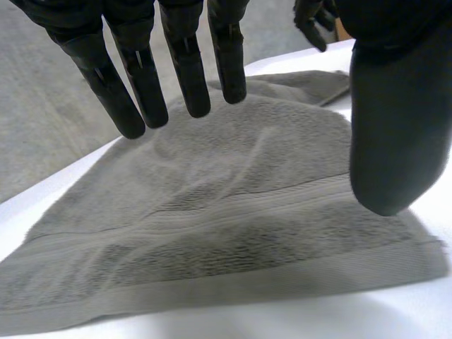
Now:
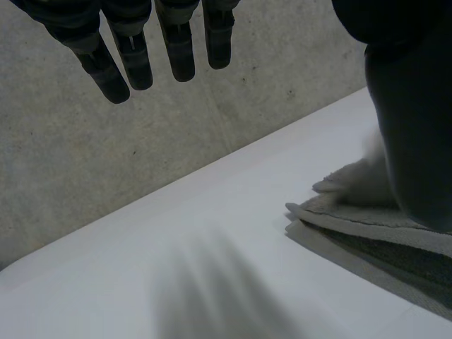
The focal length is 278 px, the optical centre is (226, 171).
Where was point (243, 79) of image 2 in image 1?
[83, 80]
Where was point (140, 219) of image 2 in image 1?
out of view
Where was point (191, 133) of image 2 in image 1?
[27, 141]
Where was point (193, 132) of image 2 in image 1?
[30, 140]
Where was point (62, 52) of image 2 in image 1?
out of view
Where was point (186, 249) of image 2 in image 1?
out of view
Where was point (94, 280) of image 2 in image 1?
out of view
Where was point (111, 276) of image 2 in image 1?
out of view
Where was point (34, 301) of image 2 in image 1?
out of view
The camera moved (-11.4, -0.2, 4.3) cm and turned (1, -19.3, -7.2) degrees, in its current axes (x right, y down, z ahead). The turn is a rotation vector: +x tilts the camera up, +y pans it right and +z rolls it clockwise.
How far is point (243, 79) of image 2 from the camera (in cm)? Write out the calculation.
In image 1: (83, 80)
Lens distortion: small
Without the rotation = (83, 80) rotated by (-1, 19.3, 7.2) degrees = (198, 84)
Parallax in x = 198 - 243 = -45 px
Pixels from centre = 198 - 226 = -28 px
Depth = (focal length * move right - pixels from centre * move ahead) / parallax = (278 * (-11.4) - (-28) * 4.3) / (-45) = (-3169.2 - (-120.4)) / (-45) = -3048.8 / (-45) = 67.8 cm
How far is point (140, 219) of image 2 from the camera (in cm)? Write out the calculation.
In image 1: out of view, so can't triangulate
Depth: about 49.7 cm
